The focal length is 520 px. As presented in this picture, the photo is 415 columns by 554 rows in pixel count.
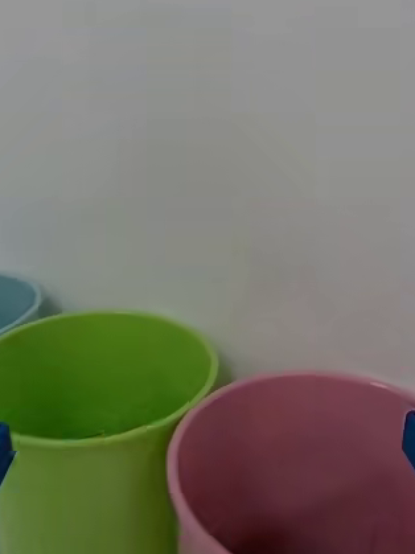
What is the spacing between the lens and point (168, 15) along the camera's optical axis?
0.331 meters

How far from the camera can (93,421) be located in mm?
431

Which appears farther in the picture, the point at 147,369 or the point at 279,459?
the point at 147,369

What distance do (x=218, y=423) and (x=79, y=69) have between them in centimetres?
27.0

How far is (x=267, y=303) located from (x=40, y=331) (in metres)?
0.178

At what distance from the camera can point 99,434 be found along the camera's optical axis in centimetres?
43.5

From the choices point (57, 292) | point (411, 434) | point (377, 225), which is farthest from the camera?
point (57, 292)

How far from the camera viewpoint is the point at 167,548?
0.324m

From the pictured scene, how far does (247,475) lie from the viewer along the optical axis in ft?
1.106

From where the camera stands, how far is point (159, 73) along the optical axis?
0.348m

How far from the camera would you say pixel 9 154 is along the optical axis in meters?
0.449

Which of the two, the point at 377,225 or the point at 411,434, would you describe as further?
the point at 377,225

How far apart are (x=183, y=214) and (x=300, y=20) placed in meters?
0.145

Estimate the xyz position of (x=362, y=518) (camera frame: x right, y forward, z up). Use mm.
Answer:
(102, 338, -159)

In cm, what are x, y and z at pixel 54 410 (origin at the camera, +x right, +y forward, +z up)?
(-12.2, 41.3, -10.7)

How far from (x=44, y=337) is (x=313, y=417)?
21.1 centimetres

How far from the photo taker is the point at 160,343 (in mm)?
400

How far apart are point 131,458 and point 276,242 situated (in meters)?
0.158

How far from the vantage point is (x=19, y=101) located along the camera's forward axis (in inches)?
16.66

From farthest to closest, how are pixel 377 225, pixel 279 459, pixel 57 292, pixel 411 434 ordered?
1. pixel 57 292
2. pixel 279 459
3. pixel 377 225
4. pixel 411 434

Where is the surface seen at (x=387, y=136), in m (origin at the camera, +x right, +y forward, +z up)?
(0.098, 0.282, 0.076)

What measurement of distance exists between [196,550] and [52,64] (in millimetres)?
347

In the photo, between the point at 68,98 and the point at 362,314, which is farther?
the point at 68,98
